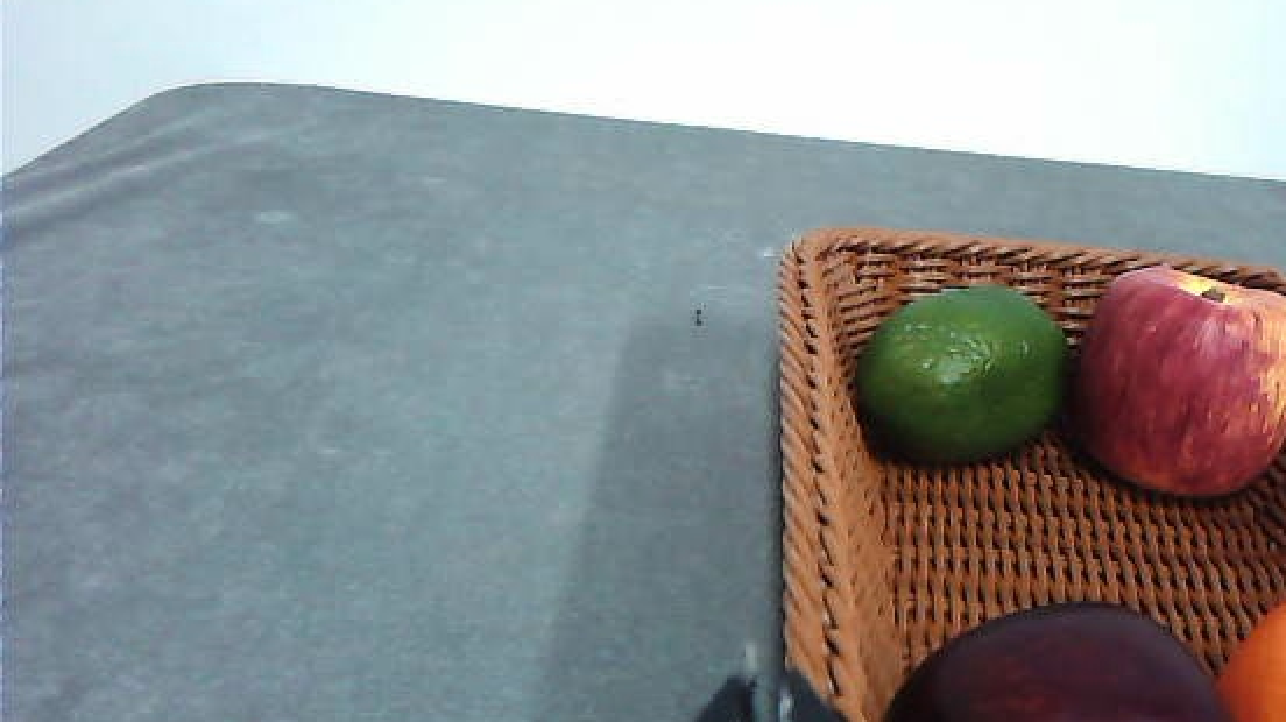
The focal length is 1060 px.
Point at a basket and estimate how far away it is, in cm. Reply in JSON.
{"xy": [902, 555], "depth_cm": 32.1}
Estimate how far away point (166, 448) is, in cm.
35.2
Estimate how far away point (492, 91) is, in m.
0.708
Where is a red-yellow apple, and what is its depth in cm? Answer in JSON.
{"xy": [1193, 364], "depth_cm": 32.4}
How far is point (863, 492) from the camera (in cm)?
30.9
